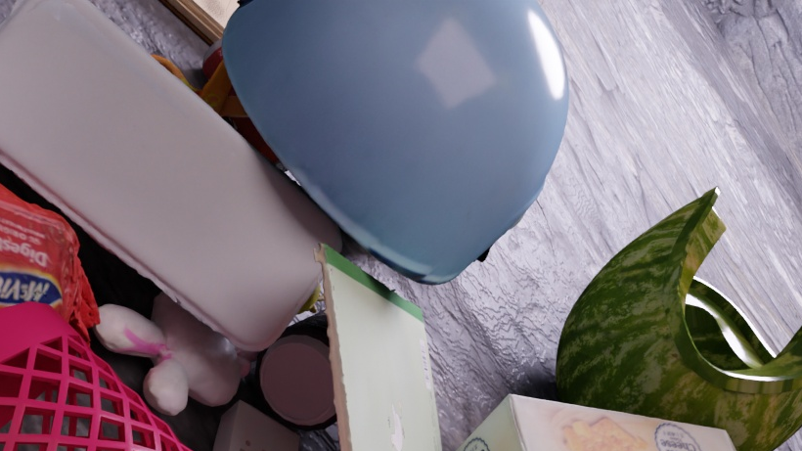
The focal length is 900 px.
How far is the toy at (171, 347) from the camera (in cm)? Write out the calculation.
Edges: (99, 307), (230, 402)
Physical size ≈ 9.5 cm
Size in pixels = sqrt((230 - 99)^2 + (402 - 307)^2) = 162 px
Depth = focal length * physical size / size in pixels = 900 * 9.5 / 162 = 52.8 cm
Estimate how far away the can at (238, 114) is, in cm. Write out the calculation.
Edges: (215, 42), (276, 165)
Physical size ≈ 10.0 cm
Size in pixels = sqrt((276 - 215)^2 + (165 - 42)^2) = 137 px
Depth = focal length * physical size / size in pixels = 900 * 10.0 / 137 = 65.7 cm
